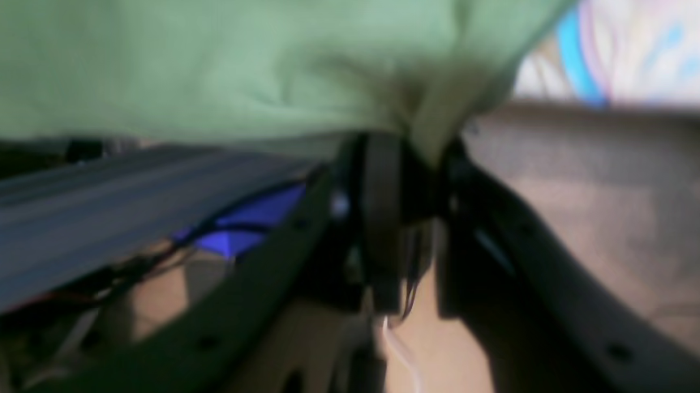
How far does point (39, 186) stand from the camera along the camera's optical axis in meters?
0.325

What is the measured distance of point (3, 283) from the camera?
0.997ft

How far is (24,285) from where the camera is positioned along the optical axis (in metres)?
0.312

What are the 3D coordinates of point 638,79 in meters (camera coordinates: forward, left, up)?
(0.095, -0.067, 0.027)

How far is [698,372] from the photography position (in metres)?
0.049

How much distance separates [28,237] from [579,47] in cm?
33.9

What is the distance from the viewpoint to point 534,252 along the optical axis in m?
0.072

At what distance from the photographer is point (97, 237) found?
34.0 centimetres

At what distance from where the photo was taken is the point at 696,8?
0.085 metres

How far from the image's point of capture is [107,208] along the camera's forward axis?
343 mm

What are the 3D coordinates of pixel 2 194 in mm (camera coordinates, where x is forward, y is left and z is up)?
(312, 219, 2)

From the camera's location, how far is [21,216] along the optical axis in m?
0.309

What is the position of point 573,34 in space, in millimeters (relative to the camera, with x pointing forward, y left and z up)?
(98, -53, 38)

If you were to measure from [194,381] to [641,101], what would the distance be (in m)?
0.105

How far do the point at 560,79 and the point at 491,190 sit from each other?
3.7 centimetres
